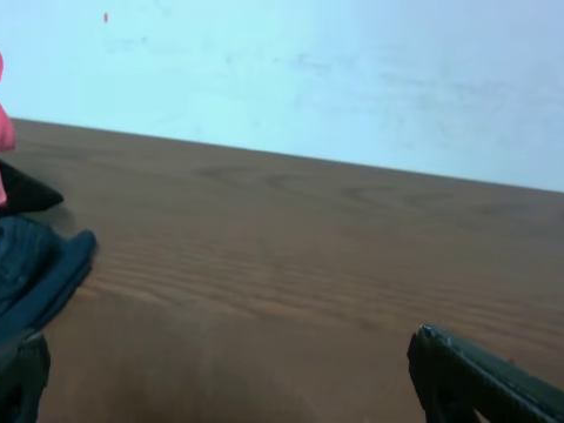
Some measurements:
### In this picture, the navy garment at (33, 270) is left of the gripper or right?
Left

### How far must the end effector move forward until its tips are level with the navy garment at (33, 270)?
17.8 centimeters

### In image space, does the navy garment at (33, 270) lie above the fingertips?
Yes

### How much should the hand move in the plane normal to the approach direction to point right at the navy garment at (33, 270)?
15.6 centimeters left and 10.2 centimeters down

